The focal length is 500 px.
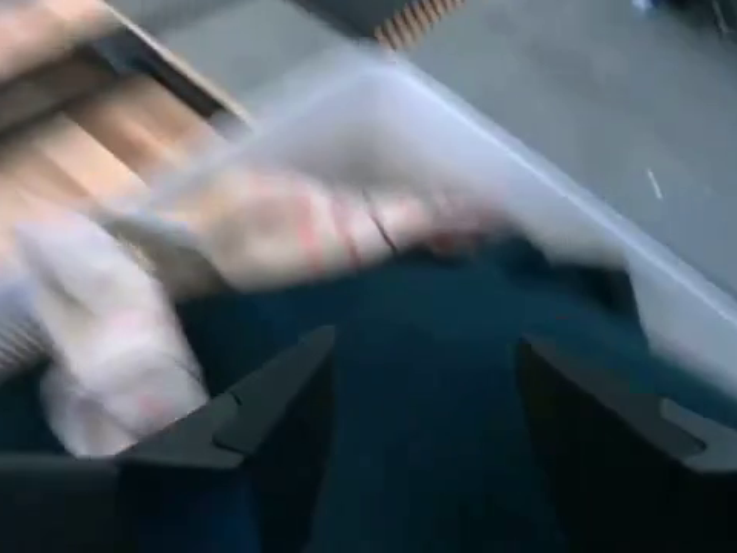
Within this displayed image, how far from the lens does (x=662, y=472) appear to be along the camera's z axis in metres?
0.06

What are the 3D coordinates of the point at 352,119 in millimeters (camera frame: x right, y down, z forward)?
(-11, -106, 337)

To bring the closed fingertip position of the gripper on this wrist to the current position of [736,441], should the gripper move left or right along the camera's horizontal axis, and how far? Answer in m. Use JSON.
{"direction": "right", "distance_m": 0.032}

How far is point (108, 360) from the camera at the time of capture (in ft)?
0.68

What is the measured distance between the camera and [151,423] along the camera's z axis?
21.0 cm

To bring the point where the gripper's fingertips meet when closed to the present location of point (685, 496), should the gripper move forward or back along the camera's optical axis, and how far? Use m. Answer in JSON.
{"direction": "back", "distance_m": 0.054}

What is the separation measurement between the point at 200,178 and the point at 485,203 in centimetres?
18.6

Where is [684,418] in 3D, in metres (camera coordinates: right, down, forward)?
(0.043, 0.019, 0.066)

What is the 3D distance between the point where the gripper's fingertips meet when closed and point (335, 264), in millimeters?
174

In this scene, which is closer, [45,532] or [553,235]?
[45,532]

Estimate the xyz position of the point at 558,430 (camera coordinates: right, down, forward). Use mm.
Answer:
(33, 27, 86)

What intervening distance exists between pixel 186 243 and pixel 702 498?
10.38 inches

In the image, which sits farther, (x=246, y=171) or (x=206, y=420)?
(x=246, y=171)

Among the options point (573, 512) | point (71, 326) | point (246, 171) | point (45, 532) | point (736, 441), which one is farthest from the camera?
point (246, 171)

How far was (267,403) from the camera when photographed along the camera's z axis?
70 millimetres

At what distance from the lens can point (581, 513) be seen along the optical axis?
0.08 metres

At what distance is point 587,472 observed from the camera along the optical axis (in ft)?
0.25

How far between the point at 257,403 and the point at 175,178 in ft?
0.70

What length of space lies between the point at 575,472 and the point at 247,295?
207 millimetres

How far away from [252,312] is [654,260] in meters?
0.23

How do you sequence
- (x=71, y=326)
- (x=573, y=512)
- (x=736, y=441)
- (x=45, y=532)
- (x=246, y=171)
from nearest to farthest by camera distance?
(x=45, y=532)
(x=736, y=441)
(x=573, y=512)
(x=71, y=326)
(x=246, y=171)

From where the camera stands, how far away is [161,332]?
0.710 ft

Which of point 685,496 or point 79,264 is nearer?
point 685,496

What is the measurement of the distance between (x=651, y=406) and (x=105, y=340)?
8.15 inches

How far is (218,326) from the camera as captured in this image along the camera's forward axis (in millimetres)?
251

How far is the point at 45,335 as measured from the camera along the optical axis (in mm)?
228

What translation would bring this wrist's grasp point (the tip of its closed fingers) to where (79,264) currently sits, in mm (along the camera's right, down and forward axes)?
(-143, -24, 115)
